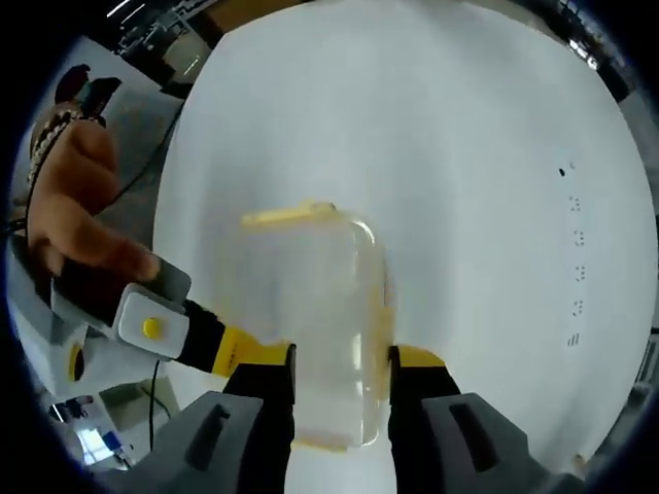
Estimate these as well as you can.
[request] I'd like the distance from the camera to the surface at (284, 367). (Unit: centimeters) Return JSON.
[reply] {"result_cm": 7.8}
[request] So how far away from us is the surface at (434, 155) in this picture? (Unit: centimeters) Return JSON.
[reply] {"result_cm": 18.0}
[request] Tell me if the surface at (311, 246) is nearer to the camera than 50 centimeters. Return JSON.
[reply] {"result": true}
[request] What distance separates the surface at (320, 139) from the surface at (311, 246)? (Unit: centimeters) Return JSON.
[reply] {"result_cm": 11.1}
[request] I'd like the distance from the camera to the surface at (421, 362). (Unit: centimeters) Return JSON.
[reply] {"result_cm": 8.1}
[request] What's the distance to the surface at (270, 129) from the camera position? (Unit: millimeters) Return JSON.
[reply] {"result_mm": 218}
